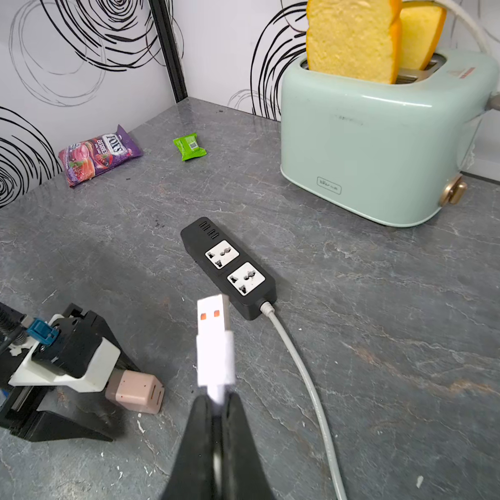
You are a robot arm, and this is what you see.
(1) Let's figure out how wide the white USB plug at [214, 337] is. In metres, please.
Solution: roughly 0.013 m
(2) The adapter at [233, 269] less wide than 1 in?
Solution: no
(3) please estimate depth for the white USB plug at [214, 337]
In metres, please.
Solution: roughly 0.094 m
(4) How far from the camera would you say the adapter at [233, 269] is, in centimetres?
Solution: roughly 34.6 cm
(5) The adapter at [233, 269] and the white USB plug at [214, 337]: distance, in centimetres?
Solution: roughly 25.3 cm
